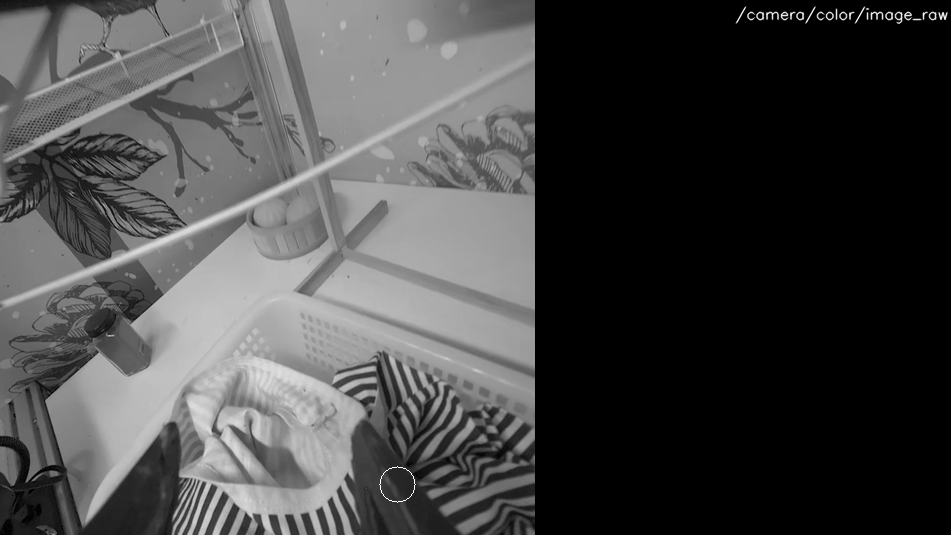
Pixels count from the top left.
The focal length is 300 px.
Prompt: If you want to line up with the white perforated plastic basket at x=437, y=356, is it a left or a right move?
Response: Right.

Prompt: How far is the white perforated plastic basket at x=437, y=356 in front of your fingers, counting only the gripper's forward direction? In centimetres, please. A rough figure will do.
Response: 12 centimeters.

